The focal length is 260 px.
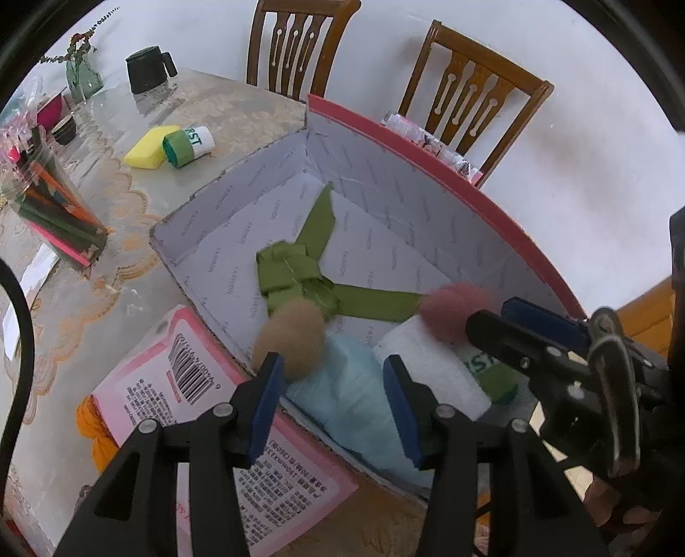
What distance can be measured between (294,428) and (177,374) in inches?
2.70

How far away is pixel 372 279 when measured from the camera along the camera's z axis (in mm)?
207

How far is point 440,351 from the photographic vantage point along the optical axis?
5.78 inches

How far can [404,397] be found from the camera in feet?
0.284

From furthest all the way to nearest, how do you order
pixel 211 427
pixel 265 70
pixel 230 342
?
pixel 265 70
pixel 230 342
pixel 211 427

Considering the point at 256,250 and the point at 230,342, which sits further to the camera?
the point at 256,250

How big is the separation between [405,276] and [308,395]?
123 mm

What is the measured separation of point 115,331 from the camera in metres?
0.165

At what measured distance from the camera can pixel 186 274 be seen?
19.0 cm

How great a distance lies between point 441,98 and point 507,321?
2.751 feet

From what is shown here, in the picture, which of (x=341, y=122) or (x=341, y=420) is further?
(x=341, y=122)

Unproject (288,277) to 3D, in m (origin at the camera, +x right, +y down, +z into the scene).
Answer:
(-0.031, -0.011, 0.185)

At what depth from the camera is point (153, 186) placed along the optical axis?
0.230 meters

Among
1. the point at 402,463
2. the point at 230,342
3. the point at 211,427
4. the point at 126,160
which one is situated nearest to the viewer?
the point at 211,427

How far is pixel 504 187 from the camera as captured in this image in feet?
2.520

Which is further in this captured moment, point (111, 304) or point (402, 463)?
point (111, 304)

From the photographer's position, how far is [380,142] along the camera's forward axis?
0.167 meters

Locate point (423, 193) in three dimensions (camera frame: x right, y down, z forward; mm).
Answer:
(68, -73, 176)

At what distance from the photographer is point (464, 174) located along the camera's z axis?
0.679m

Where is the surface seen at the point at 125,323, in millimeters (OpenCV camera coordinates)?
(-172, 26, 169)

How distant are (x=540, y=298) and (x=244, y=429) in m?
0.199

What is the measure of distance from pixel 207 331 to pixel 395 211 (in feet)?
0.567

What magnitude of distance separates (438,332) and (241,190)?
18.8cm
